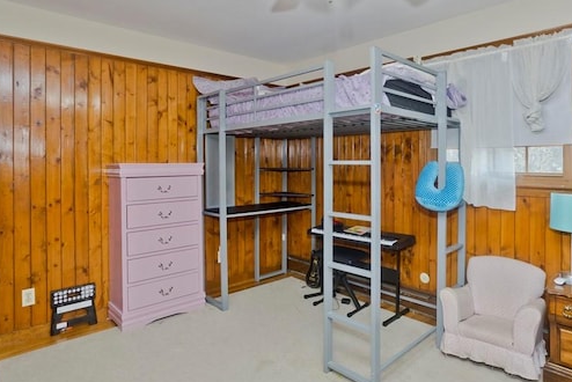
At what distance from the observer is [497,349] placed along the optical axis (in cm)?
225

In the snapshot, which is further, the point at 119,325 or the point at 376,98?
the point at 119,325

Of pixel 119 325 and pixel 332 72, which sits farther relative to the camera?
pixel 119 325

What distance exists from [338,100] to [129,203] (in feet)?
6.18

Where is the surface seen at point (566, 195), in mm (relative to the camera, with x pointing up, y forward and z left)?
(-25, 2158, -1757)

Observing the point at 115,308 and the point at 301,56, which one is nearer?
the point at 115,308

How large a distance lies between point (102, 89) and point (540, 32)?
11.3ft

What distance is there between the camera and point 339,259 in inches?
126

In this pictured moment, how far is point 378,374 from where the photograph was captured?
2135 mm

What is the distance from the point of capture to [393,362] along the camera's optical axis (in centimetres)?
239

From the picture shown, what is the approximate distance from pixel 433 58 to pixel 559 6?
3.00 ft

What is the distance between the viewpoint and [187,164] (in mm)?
3317

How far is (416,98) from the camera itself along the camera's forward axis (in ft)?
7.82

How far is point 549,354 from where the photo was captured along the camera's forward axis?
7.07ft

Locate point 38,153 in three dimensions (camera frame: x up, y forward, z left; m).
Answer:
(0.30, 2.94, 1.91)

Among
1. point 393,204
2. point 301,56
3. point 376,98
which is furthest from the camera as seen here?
point 301,56

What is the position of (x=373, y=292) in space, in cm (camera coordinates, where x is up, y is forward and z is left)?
(-59, 214, -52)

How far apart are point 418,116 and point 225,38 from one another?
2.10m

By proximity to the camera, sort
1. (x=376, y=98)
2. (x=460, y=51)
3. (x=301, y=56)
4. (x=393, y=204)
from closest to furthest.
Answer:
(x=376, y=98), (x=460, y=51), (x=393, y=204), (x=301, y=56)

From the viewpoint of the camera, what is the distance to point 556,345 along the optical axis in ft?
6.85

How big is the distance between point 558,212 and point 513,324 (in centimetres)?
77

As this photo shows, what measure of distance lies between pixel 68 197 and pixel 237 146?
1.69 meters

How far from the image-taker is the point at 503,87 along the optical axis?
100 inches
